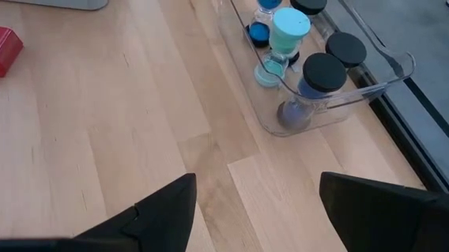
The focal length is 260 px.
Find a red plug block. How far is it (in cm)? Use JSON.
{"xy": [4, 43], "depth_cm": 30.7}
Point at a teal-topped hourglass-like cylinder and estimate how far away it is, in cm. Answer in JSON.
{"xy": [290, 28], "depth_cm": 28.7}
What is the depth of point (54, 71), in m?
0.329
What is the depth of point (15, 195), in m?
0.263
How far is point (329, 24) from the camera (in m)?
0.431
